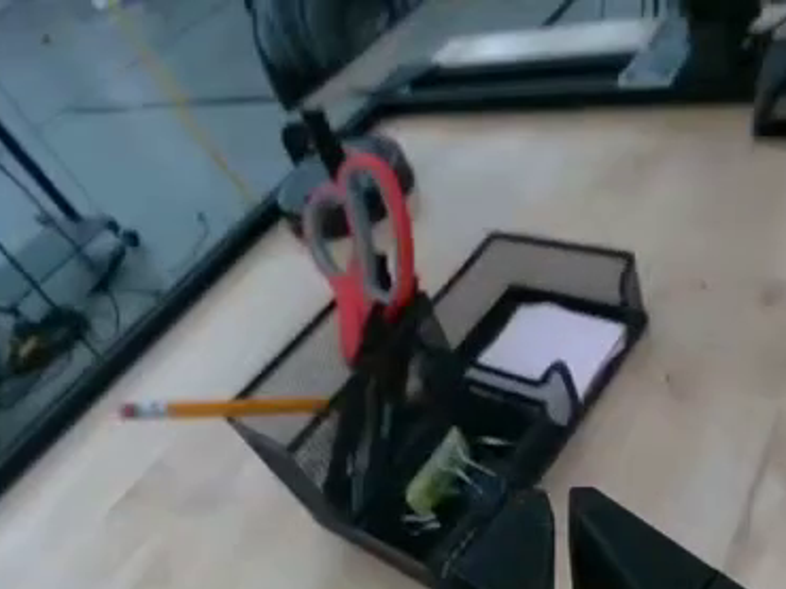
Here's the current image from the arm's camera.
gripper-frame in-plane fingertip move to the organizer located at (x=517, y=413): 5 mm to the right, then 86 mm down.
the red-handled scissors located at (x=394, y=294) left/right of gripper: Left.
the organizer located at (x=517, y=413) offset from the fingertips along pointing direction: 254 mm.
